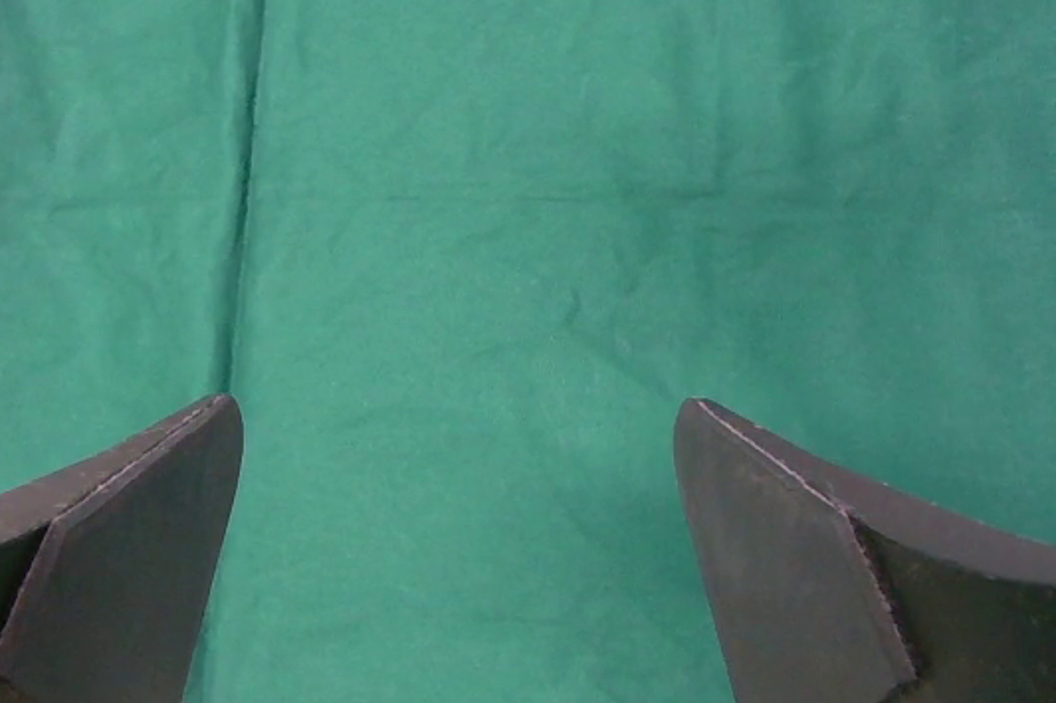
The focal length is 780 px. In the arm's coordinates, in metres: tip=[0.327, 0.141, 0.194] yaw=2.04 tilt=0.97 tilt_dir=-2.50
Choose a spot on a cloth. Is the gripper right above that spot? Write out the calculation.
Cloth: pixel (472, 149)
Going straight down, the gripper lands at: (559, 385)
Offset right in the picture ≈ -0.038 m
Offset up in the picture ≈ 0.106 m
Picture right, in the arm's axes = (cos(yaw), sin(yaw)) = (cos(2.04), sin(2.04)) = (-0.452, 0.892)
Picture up, in the arm's axes = (-sin(yaw), cos(yaw)) = (-0.892, -0.452)
Move = offset right * picture right + offset up * picture up = -0.038 * (-0.452, 0.892) + 0.106 * (-0.892, -0.452) = (-0.077, -0.082) m
Target = tip + move = (0.327, 0.141) + (-0.077, -0.082) = (0.250, 0.059) m
Distance to move = sqrt((-0.077)^2 + (-0.082)^2) = 0.112 m
Lined up (within 0.02 m)? 0.112 >= 0.02, so no
